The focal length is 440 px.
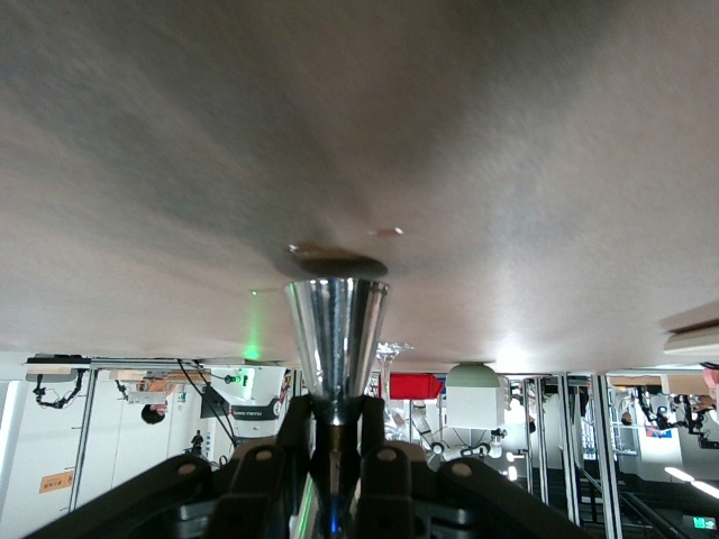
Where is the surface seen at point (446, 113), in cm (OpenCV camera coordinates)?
(1.3, -2.6, 7.0)

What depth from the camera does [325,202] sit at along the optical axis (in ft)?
0.344

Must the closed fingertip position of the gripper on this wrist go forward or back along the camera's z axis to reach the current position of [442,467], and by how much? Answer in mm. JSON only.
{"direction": "back", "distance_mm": 51}

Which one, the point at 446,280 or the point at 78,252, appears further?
the point at 446,280

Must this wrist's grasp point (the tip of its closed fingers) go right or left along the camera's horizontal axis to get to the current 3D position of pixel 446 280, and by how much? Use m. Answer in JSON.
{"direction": "right", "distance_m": 0.045}

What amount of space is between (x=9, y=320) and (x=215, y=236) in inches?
11.70

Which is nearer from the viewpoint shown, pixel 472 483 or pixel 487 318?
pixel 472 483

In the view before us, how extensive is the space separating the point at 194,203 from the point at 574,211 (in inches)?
3.67

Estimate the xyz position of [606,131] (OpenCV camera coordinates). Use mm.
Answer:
(41, -24, 74)

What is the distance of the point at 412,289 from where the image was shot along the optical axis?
19.8cm

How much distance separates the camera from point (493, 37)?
55 millimetres

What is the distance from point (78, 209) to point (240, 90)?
0.070m

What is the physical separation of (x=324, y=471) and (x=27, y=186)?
0.387 feet

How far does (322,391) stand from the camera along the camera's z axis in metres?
0.151

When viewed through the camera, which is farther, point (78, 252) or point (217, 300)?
point (217, 300)

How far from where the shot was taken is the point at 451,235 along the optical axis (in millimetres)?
126

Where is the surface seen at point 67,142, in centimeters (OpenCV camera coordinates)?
(-5.3, -2.4, 7.8)

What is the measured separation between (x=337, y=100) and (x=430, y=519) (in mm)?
100

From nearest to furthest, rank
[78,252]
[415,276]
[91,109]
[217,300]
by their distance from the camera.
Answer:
[91,109]
[78,252]
[415,276]
[217,300]

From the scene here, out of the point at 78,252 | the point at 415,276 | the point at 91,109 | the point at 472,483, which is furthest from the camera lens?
the point at 415,276

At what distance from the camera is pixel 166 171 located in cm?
8.9

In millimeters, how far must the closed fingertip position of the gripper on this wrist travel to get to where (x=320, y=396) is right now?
24

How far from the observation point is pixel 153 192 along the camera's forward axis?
0.326 feet

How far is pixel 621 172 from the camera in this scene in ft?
0.287

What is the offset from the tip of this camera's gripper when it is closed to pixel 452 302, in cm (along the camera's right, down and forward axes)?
(5.7, -4.7, 6.5)

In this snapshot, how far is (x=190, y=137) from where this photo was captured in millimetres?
77
